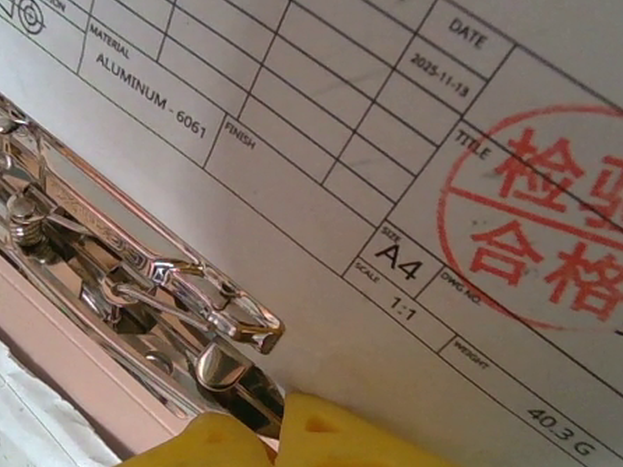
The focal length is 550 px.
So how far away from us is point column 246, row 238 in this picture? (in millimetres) It's about 80mm away.
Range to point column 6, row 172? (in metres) That's 0.103m.
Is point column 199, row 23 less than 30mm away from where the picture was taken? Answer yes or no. No.
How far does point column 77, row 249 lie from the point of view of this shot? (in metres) It's 0.102m away.
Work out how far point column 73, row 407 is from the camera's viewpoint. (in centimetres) The camera is 13.8cm from point column 73, row 407.
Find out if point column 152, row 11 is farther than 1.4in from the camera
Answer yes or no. Yes.
